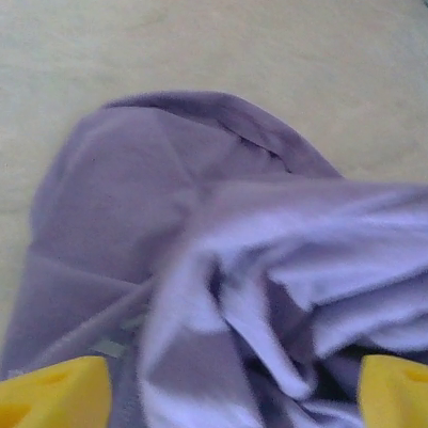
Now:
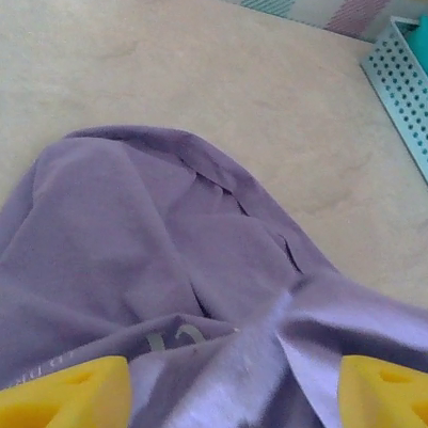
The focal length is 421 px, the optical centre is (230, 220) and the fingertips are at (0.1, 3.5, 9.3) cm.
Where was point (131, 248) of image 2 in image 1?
[162, 214]
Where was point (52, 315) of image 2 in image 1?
[83, 283]
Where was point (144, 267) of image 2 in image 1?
[175, 232]
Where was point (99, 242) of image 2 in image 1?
[129, 210]
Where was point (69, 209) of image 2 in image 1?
[99, 180]
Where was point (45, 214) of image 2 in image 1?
[75, 186]
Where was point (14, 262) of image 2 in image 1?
[47, 235]
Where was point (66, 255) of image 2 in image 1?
[97, 225]
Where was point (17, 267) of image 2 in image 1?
[50, 240]
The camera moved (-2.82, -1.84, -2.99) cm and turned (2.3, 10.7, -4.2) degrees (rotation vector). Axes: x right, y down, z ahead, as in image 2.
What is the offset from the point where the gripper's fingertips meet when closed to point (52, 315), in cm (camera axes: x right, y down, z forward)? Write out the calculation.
Same point in image 1: (83, 283)
Lens distortion: small
With the camera's turn undone = (83, 283) rotated by (-2.3, -10.7, 4.2) degrees = (-19, 292)
Shift in x = -19 - 52 = -71 px
Pixels from centre = -19 - 230 = -249 px
Depth = (focal length · move right - pixels from centre · move ahead) / shift = (421 · (-2.82) - (-249) · (-2.99)) / (-71) = (-1187.22 - 744.51) / (-71) = -1931.73 / (-71) = 27.2 cm
Right of the camera = (x - centre x) · depth / focal length = (52 - 230) · 27.2 / 421 = -11.5 cm
Down from the camera = (y - centre y) · depth / focal length = (315 - 220) · 27.2 / 421 = 6.1 cm
Offset = (right, down, depth) - fingertips = (-11.5, 6.1, 27.2) - (0.1, 3.5, 9.3) = (-11.6, 2.6, 17.9) cm
Between the fingers? no
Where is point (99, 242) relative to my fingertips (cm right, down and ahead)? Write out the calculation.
Same point in image 1: (129, 210)
Lens distortion: small
With the camera's turn undone = (129, 210) rotated by (-2.3, -10.7, 4.2) degrees = (41, 216)
Shift in x = 41 - 99 = -58 px
Pixels from centre = 41 - 230 = -189 px
Depth = (focal length · move right - pixels from centre · move ahead) / shift = (421 · (-2.82) - (-189) · (-2.99)) / (-58) = (-1187.22 - 565.11) / (-58) = -1752.33 / (-58) = 30.2 cm
Right of the camera = (x - centre x) · depth / focal length = (99 - 230) · 30.2 / 421 = -9.4 cm
Down from the camera = (y - centre y) · depth / focal length = (242 - 220) · 30.2 / 421 = 1.6 cm
Offset = (right, down, depth) - fingertips = (-9.4, 1.6, 30.2) - (0.1, 3.5, 9.3) = (-9.5, -1.9, 20.9) cm
Between the fingers? no
